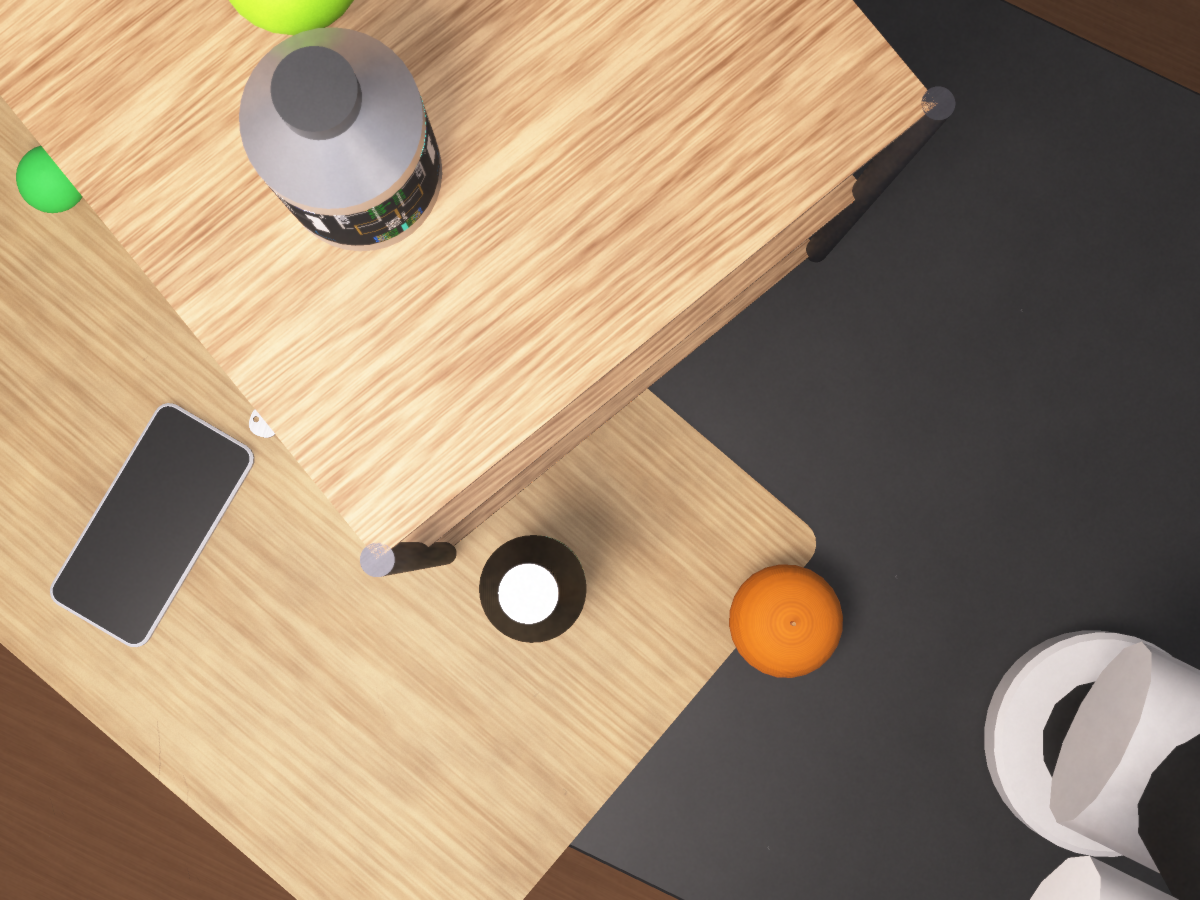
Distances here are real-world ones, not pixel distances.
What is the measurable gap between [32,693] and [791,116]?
1.313 metres

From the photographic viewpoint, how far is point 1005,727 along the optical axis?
43.49 inches

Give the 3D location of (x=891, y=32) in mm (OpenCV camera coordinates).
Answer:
(189, -270, 1161)

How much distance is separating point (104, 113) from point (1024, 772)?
676mm

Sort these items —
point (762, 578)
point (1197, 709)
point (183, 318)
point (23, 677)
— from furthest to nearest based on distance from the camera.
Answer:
point (23, 677) > point (762, 578) > point (1197, 709) > point (183, 318)

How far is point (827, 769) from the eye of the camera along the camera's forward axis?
3.729 feet

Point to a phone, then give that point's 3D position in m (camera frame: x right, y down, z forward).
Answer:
[152, 525], at (-0.281, 0.047, 1.128)

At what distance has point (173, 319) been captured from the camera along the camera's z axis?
114.3cm

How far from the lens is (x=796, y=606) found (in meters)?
1.076

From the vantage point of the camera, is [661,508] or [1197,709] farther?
[661,508]

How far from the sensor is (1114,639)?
1108mm

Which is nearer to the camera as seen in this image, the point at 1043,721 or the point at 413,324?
the point at 413,324

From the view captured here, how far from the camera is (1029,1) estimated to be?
1877 millimetres

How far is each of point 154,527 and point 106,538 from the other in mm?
31

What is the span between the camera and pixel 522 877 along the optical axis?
1128 mm

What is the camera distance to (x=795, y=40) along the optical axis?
0.763m

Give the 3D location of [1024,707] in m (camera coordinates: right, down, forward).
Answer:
(0.261, 0.159, 1.105)

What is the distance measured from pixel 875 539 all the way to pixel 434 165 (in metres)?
0.517
